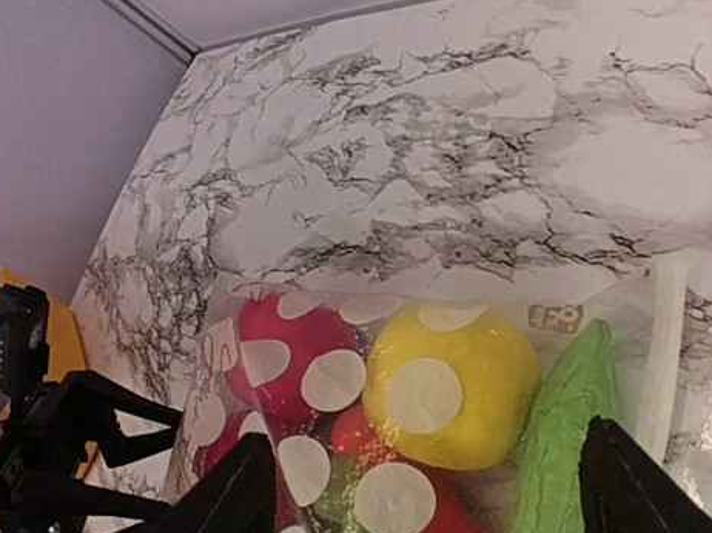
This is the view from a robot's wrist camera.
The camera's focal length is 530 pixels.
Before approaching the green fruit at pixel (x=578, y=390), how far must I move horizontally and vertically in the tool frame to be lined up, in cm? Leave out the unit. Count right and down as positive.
(6.2, 6.7)

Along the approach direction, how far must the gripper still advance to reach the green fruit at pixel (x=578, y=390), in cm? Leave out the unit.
7.6

